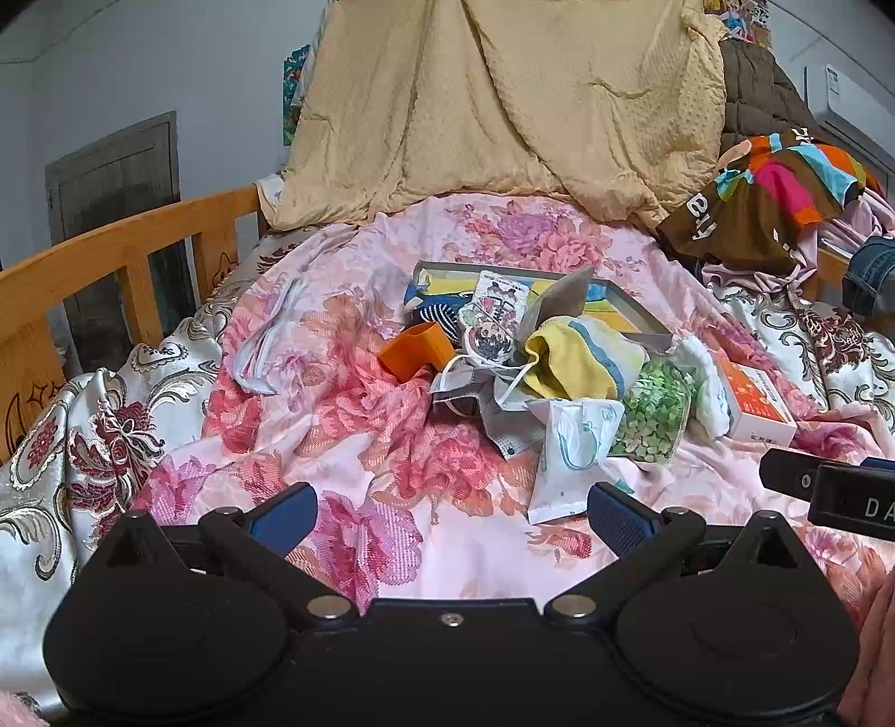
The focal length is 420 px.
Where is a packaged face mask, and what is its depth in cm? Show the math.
Location: (582, 428)
Opposite edges: (575, 514), (576, 400)
Apparent size = √((576 - 575)² + (514 - 400)²) = 114 px
Physical size ≈ 7.9 cm
Depth = focal length × physical size / apparent size = 420 × 7.9 / 114 = 29.1 cm
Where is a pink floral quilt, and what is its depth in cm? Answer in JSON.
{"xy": [420, 503], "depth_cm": 24.3}
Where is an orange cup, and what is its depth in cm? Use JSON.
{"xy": [424, 344], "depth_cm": 35.0}
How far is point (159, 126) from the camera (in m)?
1.059
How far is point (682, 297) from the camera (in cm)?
62.3
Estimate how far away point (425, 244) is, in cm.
74.2
